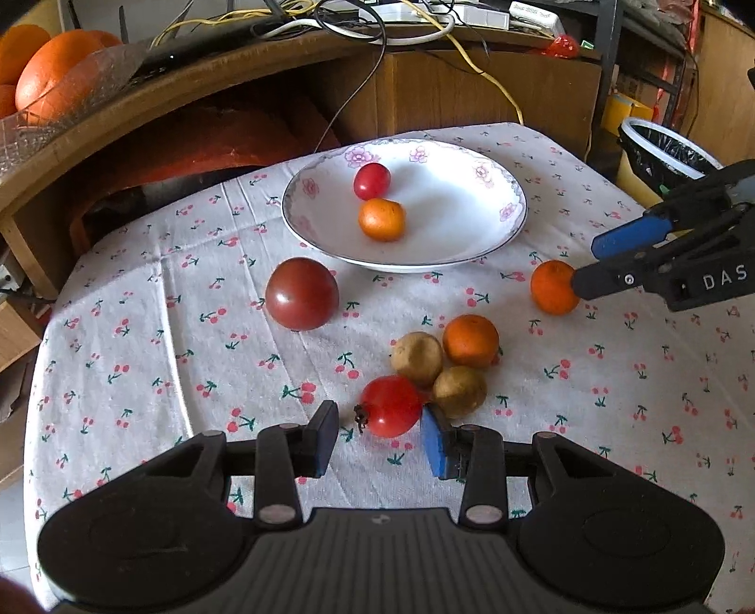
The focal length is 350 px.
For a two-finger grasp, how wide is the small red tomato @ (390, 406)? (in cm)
Somewhere near 2.7 cm.

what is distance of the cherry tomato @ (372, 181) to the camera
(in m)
That's 0.267 m.

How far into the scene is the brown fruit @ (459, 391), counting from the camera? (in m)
That's 0.160 m.

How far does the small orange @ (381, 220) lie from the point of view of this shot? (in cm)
Looks like 23.1 cm.

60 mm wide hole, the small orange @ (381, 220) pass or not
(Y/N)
Y

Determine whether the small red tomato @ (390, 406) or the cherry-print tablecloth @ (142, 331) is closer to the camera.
The small red tomato.

